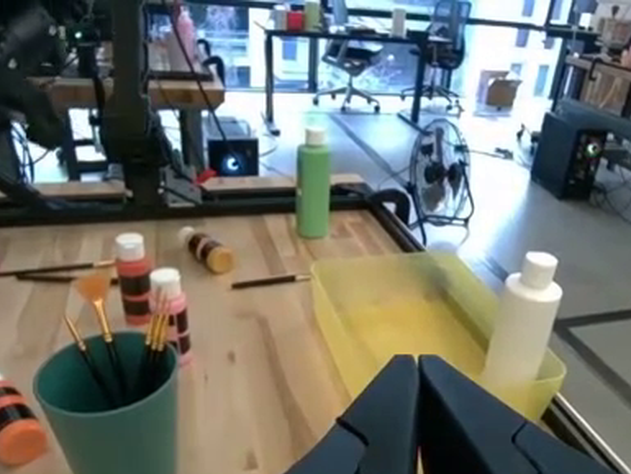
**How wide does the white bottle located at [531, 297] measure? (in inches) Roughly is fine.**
2in, roughly.

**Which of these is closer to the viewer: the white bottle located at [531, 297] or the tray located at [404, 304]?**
The white bottle is closer to the camera.

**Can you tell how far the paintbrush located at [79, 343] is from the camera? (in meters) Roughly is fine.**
Close to 0.36m.

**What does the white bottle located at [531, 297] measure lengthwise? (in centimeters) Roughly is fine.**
Maybe 13cm.

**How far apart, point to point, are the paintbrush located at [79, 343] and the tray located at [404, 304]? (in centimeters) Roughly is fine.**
I get 39cm.

